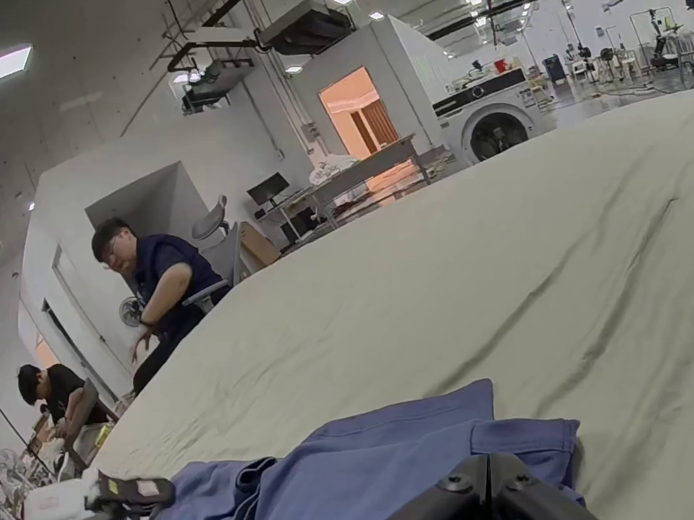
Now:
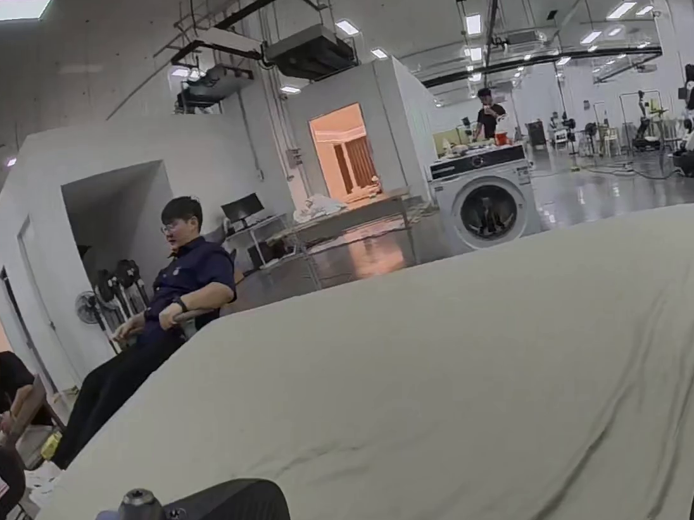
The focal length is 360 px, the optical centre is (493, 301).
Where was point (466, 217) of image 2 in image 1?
[479, 150]
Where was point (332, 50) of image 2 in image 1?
[325, 21]
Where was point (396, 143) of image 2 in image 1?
[409, 98]
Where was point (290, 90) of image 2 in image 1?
[294, 69]
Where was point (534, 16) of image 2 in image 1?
out of view
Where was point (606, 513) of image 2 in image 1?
[537, 357]
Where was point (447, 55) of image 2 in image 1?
[448, 4]
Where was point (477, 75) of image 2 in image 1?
[482, 19]
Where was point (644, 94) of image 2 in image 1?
[655, 12]
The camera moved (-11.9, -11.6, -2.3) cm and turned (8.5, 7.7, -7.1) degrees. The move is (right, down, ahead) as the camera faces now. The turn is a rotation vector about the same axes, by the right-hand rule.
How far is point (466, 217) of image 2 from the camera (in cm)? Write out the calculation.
In image 1: (479, 150)
Lens distortion: too large to triangulate
Depth by eye ≈ 222.4 cm
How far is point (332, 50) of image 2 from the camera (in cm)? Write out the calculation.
In image 1: (325, 21)
Lens distortion: too large to triangulate
Depth by eye ≈ 467.5 cm
